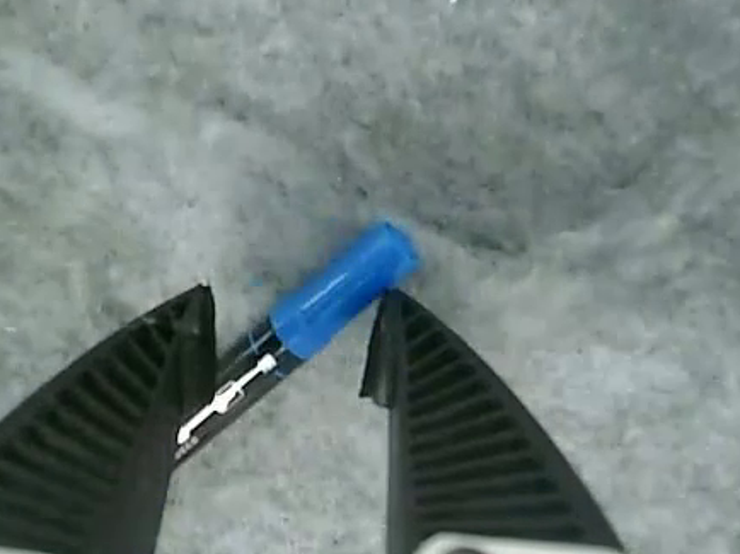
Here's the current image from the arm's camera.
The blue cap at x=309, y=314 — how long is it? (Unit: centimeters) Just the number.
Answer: 2.8
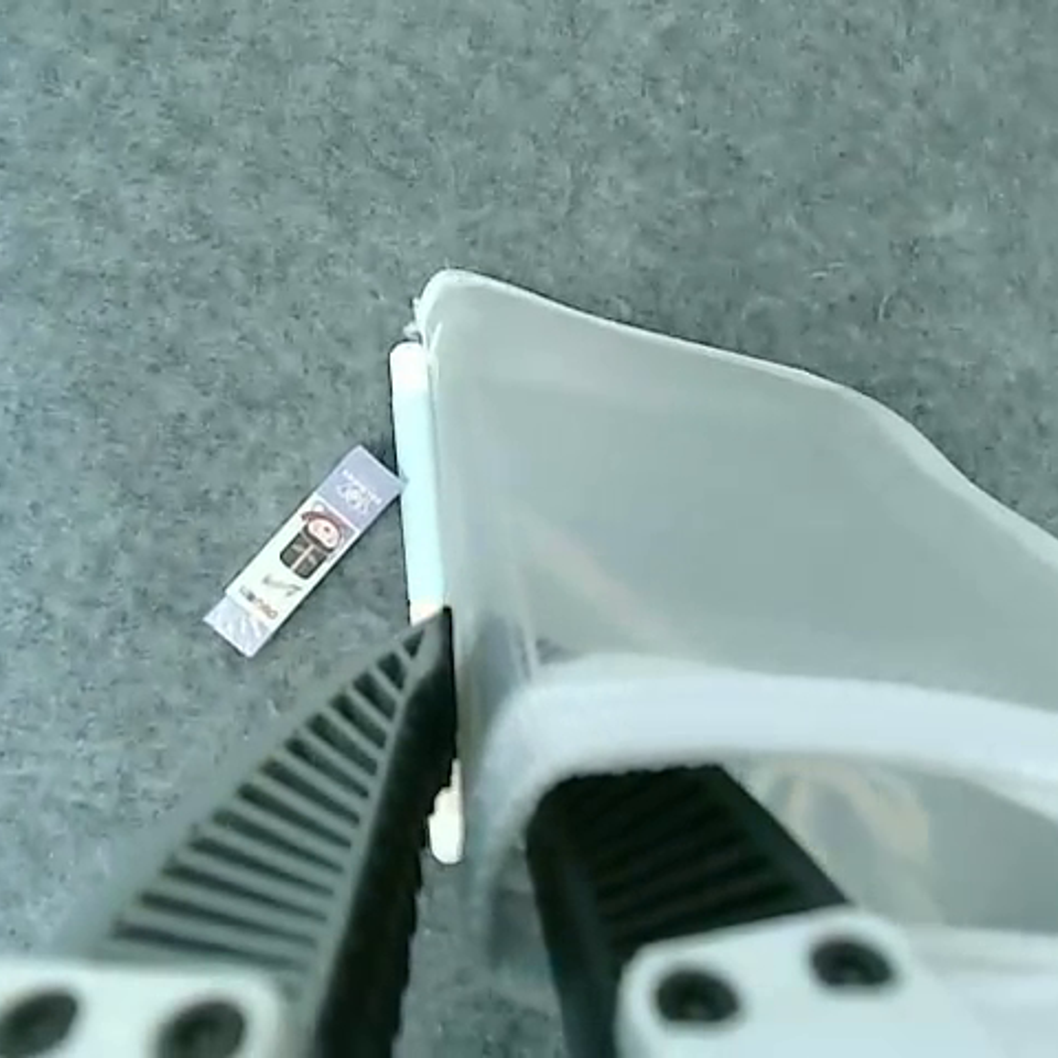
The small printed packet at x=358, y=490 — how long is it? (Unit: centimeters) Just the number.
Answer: 6.0
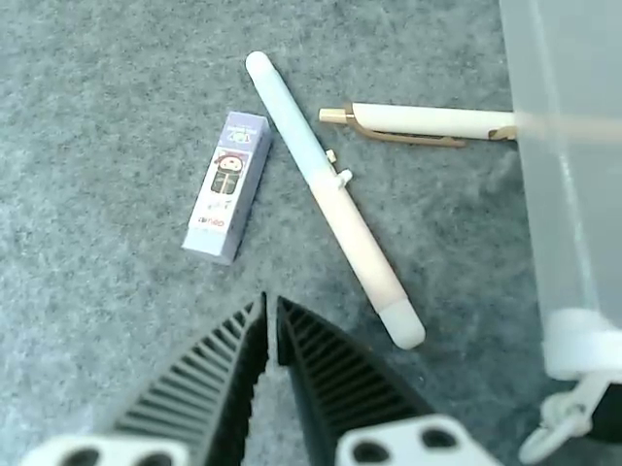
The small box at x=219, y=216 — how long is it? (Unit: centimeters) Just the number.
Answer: 5.7
